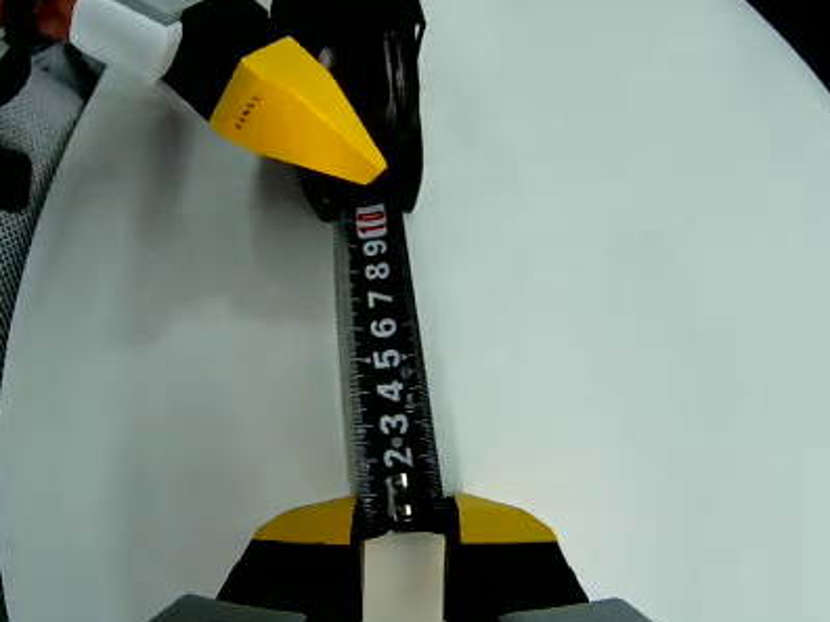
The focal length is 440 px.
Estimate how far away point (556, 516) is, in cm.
11.9
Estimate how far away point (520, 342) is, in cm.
14.4
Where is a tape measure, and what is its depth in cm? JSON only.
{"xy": [397, 472], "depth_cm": 11.0}
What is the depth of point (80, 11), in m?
0.085
